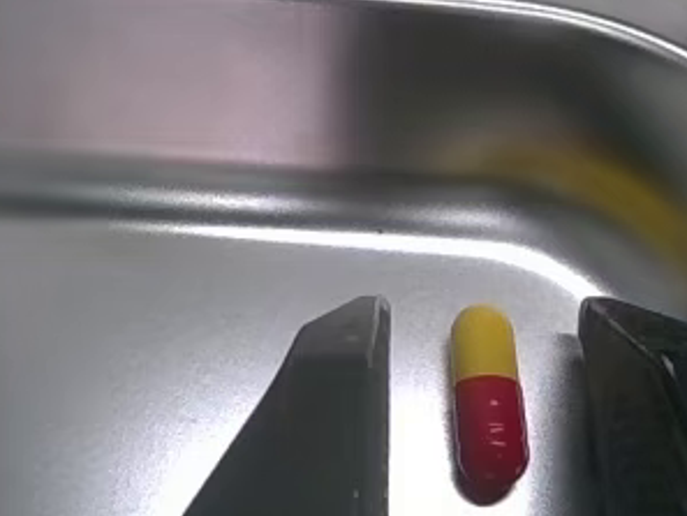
Q1. which is nearer, point column 290, row 218 or point column 380, row 378
A1. point column 380, row 378

Q2. Tell me the distance between the camera and the red-yellow capsule seen at column 486, row 403. Answer in centimeters.
A2. about 10 centimetres

Q3. What's the as-the-crow-flies distance from point column 93, row 311 to the red-yellow capsule seen at column 486, row 403 (centimeters)?
A3. about 5 centimetres

Q4. Going by depth from the camera, is point column 628, row 392 the nearer one relative to point column 389, row 133?
A4. yes

